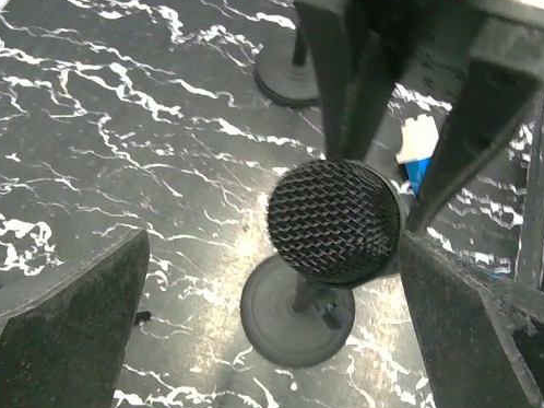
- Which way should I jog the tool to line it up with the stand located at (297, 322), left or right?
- Right.
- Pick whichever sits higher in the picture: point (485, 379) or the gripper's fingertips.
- The gripper's fingertips.
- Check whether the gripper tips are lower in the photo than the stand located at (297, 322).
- No.
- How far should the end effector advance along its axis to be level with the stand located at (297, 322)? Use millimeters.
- ~90 millimeters.
